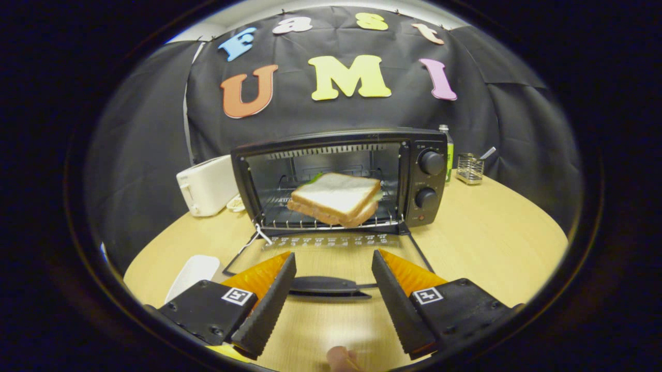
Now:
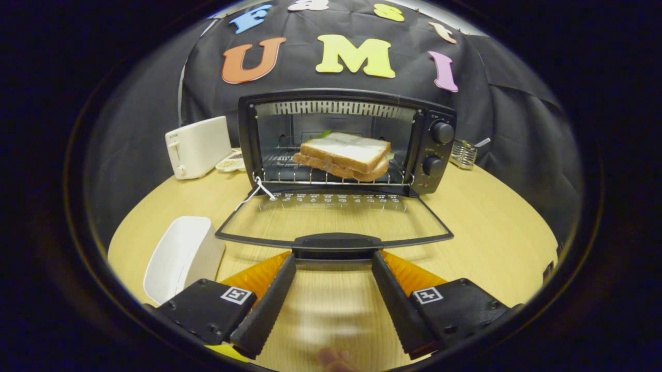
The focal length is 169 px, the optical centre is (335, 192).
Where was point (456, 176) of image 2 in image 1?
[463, 195]
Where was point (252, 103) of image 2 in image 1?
[242, 156]
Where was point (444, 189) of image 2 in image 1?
[444, 216]
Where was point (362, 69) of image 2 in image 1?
[357, 91]
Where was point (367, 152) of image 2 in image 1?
[352, 197]
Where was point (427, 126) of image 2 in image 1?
[414, 159]
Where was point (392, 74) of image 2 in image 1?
[388, 92]
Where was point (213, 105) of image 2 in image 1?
[220, 141]
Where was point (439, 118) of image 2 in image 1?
[426, 147]
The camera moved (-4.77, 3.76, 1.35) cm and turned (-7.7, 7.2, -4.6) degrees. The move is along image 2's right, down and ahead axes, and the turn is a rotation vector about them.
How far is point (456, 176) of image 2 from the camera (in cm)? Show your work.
In image 1: (463, 195)
Lens distortion: too large to triangulate
Depth by eye ~ 40.1 cm
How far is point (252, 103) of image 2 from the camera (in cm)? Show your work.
In image 1: (242, 156)
Lens distortion: too large to triangulate
Depth by eye ~ 18.3 cm
